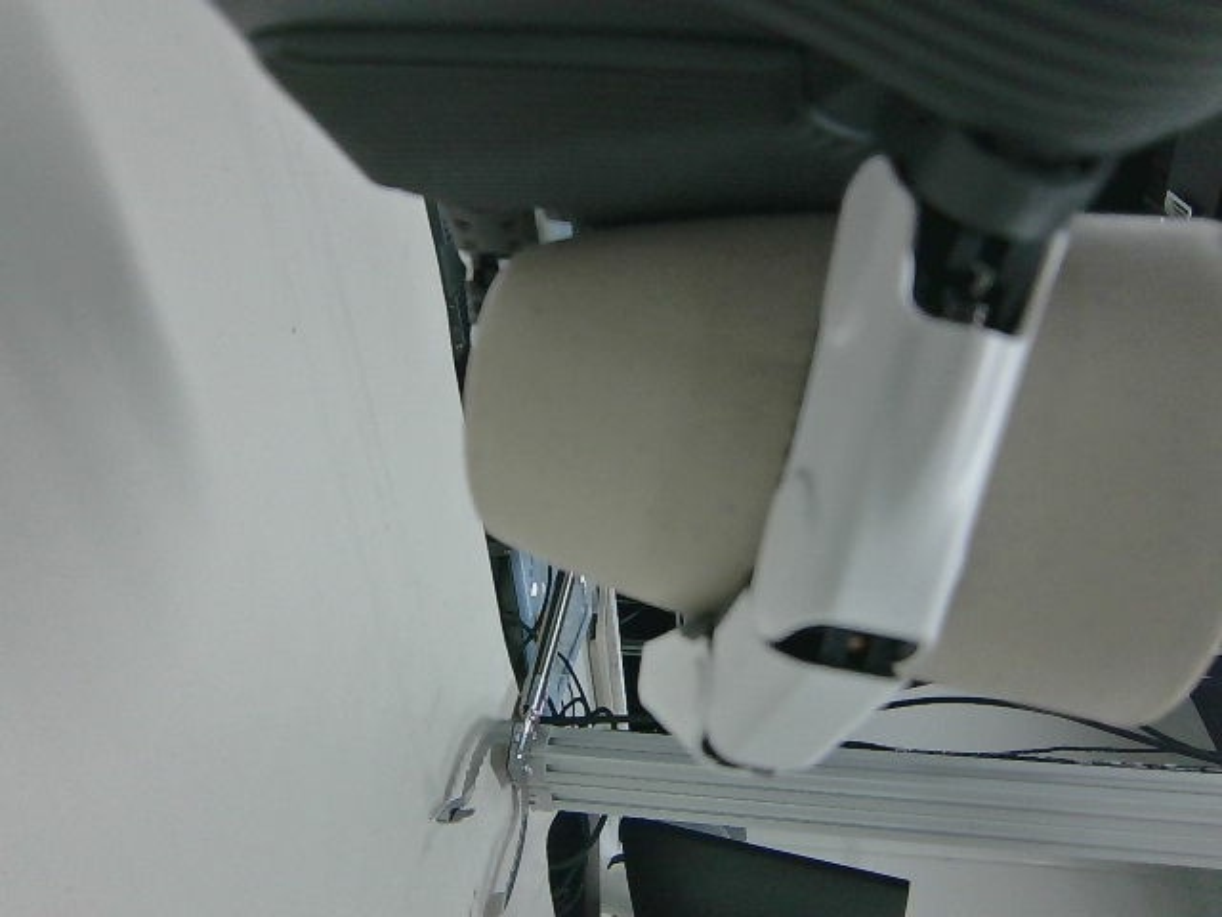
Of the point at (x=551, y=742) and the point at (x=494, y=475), the point at (x=551, y=742) is lower.
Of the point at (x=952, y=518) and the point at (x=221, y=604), the point at (x=221, y=604) is lower.
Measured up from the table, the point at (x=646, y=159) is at 19.1 cm.
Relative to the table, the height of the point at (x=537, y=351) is 17.5 cm.
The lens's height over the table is 20.5 cm.
